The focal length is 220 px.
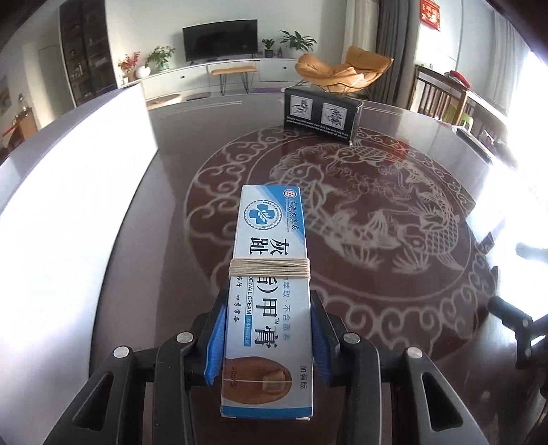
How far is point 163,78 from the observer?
1.926m

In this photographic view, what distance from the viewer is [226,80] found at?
2072 millimetres

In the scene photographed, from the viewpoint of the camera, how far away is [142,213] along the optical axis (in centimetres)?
17.5

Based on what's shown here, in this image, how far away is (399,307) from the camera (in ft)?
0.406

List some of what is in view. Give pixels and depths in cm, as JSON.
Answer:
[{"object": "black box", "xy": [323, 114], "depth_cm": 25.9}, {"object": "cream box", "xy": [269, 289], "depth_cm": 10.6}]

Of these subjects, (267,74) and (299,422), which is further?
(267,74)

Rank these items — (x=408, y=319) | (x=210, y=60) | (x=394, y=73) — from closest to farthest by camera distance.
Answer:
(x=408, y=319) → (x=394, y=73) → (x=210, y=60)

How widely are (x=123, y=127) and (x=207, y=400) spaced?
234 mm

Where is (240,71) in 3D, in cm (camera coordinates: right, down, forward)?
(-33.2, -159.1, 188.1)

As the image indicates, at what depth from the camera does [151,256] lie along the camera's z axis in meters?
0.145

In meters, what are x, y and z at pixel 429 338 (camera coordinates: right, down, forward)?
(0.109, 0.076, 0.106)

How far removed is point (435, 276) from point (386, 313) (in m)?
0.064

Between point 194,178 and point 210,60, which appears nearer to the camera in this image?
point 194,178

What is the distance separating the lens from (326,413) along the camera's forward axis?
8.1cm

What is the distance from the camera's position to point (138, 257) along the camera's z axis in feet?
0.472

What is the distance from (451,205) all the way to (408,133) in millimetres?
212

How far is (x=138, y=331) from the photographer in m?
0.107

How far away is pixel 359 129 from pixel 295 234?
275 mm
